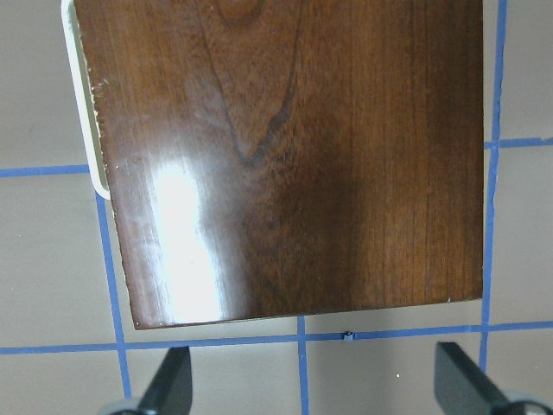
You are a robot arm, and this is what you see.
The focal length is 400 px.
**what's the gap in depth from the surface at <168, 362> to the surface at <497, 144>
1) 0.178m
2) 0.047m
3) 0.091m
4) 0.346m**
4) 0.346m

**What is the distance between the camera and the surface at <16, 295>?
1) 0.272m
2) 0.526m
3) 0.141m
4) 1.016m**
2) 0.526m

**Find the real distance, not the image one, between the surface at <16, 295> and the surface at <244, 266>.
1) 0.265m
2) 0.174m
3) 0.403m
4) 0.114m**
3) 0.403m

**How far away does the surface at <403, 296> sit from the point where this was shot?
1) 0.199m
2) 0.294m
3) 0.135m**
2) 0.294m

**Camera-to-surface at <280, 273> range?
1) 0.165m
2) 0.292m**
2) 0.292m

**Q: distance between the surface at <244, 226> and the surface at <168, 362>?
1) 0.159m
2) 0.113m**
1) 0.159m

